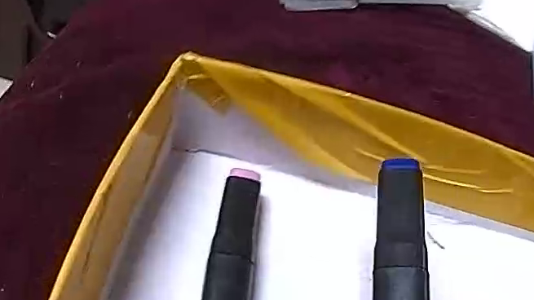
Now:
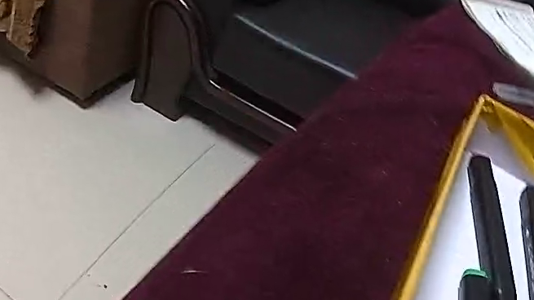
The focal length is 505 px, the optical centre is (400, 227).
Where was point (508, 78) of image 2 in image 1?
out of view
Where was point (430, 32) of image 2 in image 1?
out of view
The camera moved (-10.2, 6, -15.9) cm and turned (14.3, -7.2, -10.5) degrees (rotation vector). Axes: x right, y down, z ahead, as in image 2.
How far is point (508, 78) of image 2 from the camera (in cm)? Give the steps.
Match in image 1: out of view, so can't triangulate
Depth: about 47.5 cm
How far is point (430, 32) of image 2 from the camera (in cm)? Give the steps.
Match in image 1: out of view, so can't triangulate
Depth: about 46.7 cm
